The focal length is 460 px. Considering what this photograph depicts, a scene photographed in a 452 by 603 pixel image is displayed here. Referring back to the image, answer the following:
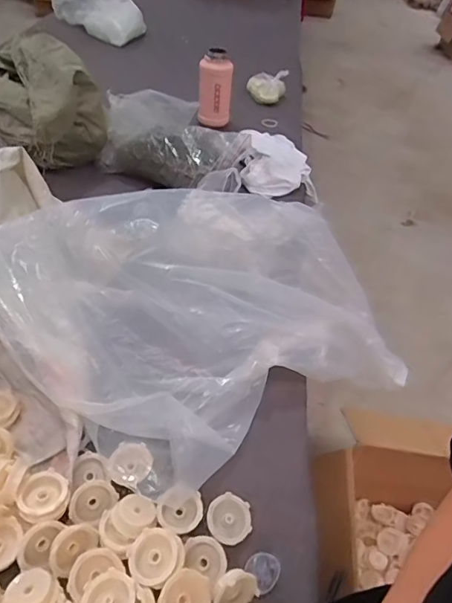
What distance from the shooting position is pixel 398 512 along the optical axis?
1.207m

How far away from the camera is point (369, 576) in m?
1.093

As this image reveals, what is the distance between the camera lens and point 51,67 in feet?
3.230

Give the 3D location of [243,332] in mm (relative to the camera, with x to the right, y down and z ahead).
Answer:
(27, 46, 683)

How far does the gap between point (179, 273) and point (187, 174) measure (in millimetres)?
424

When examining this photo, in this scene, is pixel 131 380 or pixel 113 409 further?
pixel 131 380

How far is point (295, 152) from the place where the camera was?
1.295 m

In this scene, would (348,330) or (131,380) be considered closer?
(131,380)

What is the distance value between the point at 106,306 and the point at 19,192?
282 mm

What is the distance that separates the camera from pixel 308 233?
0.854 meters

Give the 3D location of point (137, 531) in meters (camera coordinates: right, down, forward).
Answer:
(-0.101, 0.261, 0.536)

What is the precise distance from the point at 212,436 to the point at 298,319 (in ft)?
0.835

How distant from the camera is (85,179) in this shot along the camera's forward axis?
1.202 metres

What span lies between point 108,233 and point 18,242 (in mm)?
133

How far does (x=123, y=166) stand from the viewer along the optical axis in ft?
3.772

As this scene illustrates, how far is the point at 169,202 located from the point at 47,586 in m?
0.568

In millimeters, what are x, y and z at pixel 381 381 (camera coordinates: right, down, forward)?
(276, 142, 809)

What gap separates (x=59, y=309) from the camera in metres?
0.677

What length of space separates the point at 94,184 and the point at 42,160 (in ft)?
0.466

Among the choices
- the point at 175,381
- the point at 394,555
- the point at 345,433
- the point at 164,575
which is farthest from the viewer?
the point at 345,433

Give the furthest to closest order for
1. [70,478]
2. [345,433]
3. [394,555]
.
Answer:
[345,433] > [394,555] > [70,478]

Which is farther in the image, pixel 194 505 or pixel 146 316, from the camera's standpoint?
pixel 146 316

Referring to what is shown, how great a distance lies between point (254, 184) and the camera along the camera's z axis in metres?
1.175
